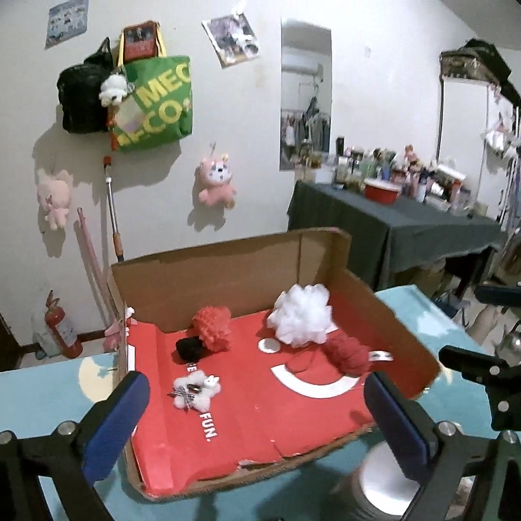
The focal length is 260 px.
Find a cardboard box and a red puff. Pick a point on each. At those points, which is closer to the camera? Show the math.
Cardboard box: at (242, 276), depth: about 39.7 cm
Red puff: at (211, 320), depth: about 35.6 cm
Depths: 35.6 < 39.7
Answer: red puff
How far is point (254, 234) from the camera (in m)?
1.378
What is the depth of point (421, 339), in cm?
39.2
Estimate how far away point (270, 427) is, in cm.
27.7
